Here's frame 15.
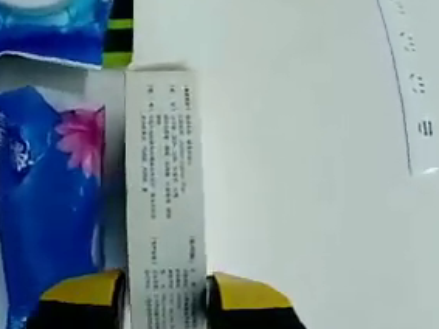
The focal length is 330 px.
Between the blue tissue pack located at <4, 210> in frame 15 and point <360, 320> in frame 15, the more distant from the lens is point <360, 320> in frame 15.
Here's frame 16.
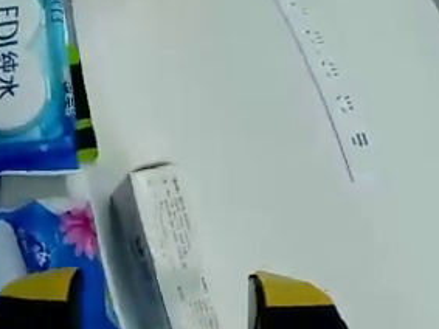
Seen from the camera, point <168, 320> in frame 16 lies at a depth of 14.9 centimetres.
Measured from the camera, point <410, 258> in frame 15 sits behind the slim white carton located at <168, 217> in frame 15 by 13.3 centimetres.
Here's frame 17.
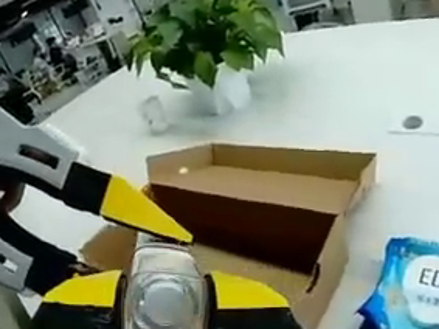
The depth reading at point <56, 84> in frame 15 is 15.8 centimetres.
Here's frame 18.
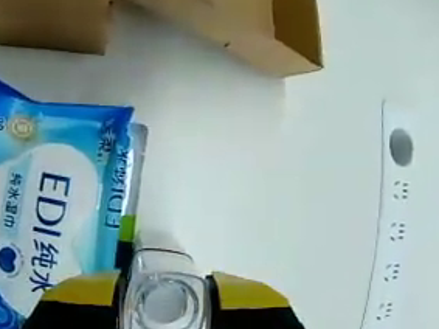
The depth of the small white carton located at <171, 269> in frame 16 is 15.4 centimetres.
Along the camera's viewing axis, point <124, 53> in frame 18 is 22.5 centimetres out.
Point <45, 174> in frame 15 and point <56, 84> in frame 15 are 7.1 centimetres apart.
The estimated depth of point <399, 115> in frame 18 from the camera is 31.9 centimetres.
